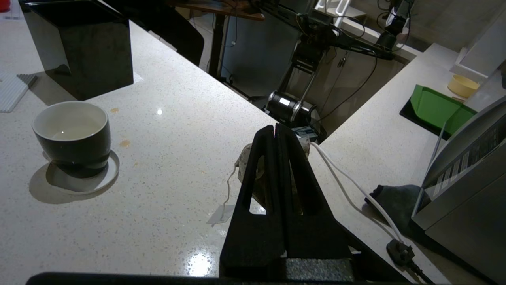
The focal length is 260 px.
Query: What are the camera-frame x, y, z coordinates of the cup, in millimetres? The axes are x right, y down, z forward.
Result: -275, -26, 383
